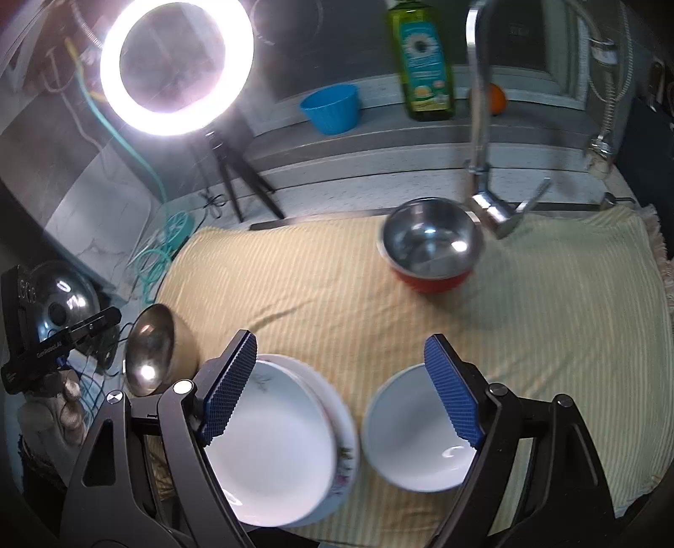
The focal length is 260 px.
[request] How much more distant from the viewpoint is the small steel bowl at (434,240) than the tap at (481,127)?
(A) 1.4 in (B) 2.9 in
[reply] (B)
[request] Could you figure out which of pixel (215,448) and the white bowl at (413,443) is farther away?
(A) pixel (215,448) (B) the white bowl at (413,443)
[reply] (A)
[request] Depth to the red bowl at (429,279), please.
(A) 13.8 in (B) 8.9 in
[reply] (B)
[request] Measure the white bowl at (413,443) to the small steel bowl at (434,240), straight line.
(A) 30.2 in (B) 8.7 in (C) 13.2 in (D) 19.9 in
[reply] (B)
